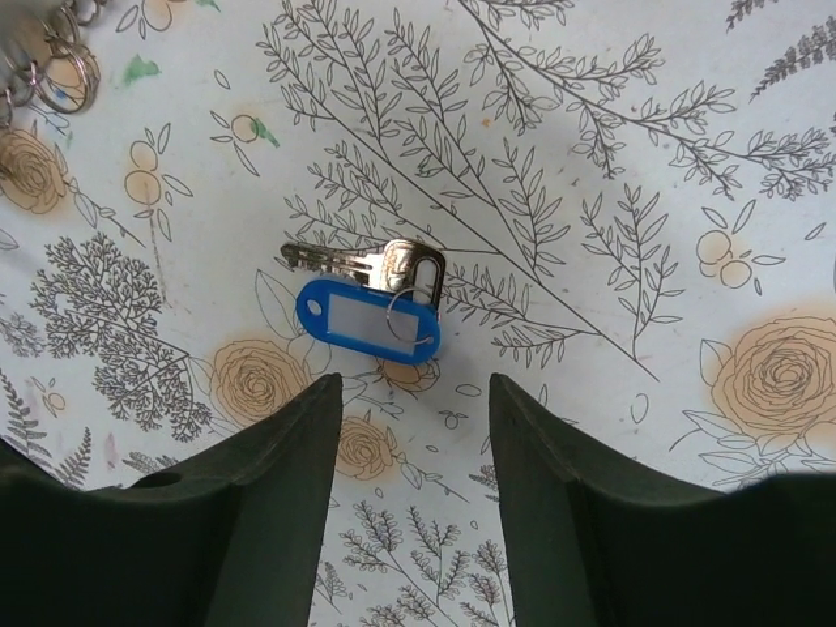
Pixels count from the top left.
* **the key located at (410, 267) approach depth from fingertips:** 3 centimetres
